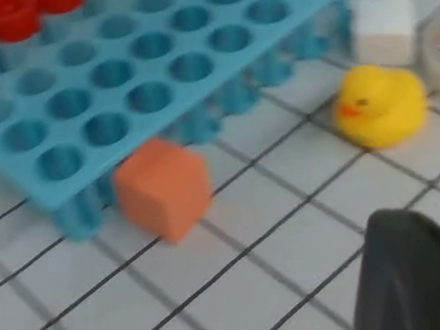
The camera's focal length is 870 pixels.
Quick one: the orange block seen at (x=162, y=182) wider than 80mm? Nope
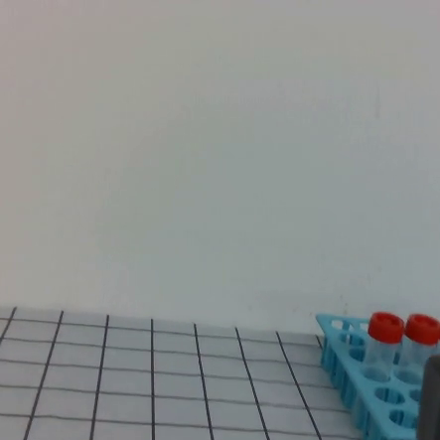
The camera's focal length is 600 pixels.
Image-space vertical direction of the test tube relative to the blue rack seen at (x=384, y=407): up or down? Up
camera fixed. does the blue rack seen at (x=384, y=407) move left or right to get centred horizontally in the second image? Left
